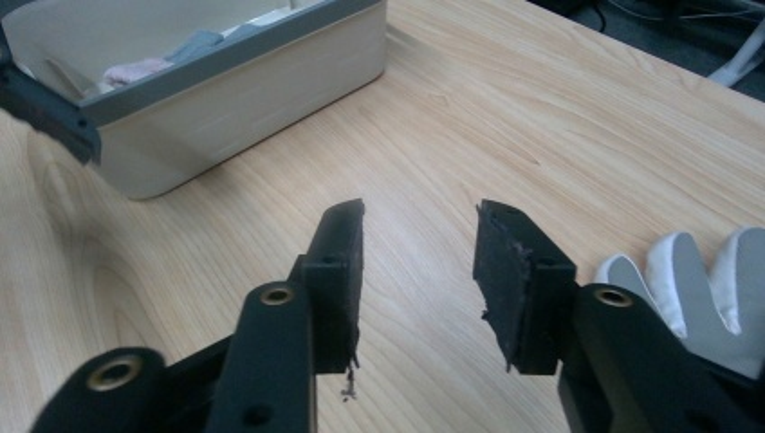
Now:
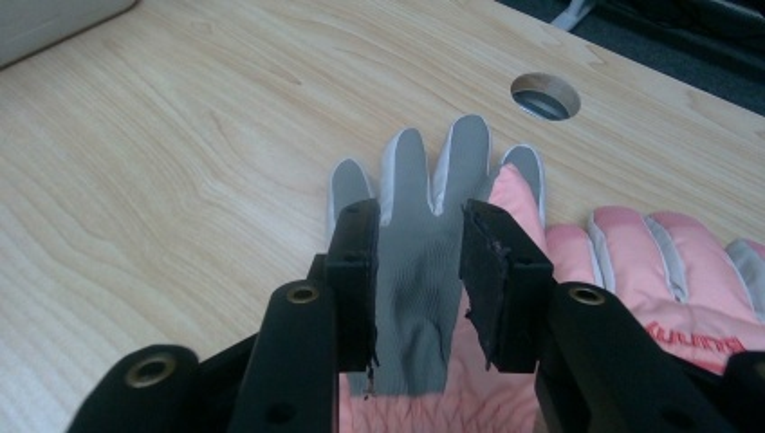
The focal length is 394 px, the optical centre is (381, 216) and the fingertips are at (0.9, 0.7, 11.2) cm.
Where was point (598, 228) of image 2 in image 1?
out of view
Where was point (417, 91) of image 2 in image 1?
[659, 183]
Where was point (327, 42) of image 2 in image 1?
[558, 123]
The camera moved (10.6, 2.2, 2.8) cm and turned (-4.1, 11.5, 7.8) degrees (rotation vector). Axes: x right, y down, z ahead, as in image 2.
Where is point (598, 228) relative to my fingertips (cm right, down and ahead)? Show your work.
Match in image 1: out of view, so can't triangulate
Estimated depth ~ 19.8 cm
Right of the camera = (x - centre x) * depth / focal length = (598 - 381) * 19.8 / 394 = 10.9 cm
Down from the camera = (y - centre y) * depth / focal length = (228 - 216) * 19.8 / 394 = 0.6 cm
From the fingertips = (right, down, depth) - fingertips = (10.9, 0.6, 19.8) - (0.9, 0.7, 11.2) = (10.0, -0.1, 8.6) cm
If I closed now, would that point be between the fingertips? no
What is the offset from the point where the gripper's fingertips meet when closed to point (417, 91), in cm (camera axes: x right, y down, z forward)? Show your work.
Match in image 1: (659, 183)
Lens distortion: small
With the camera's turn undone = (659, 183) rotated by (4.1, -11.5, -7.8) degrees = (549, 131)
Parallax in x = 549 - 417 = 132 px
Pixels from centre = 549 - 381 = 168 px
Depth = (focal length * move right - pixels from centre * move ahead) / parallax = (394 * 10.6 - 168 * 2.8) / 132 = (4176.4 - 470.4) / 132 = 3706 / 132 = 28.1 cm
Right of the camera = (x - centre x) * depth / focal length = (417 - 381) * 28.1 / 394 = 2.6 cm
Down from the camera = (y - centre y) * depth / focal length = (91 - 216) * 28.1 / 394 = -8.9 cm
From the fingertips = (right, down, depth) - fingertips = (2.6, -8.9, 28.1) - (0.9, 0.7, 11.2) = (1.7, -9.6, 16.9) cm
If I closed now, would that point be between the fingertips? no
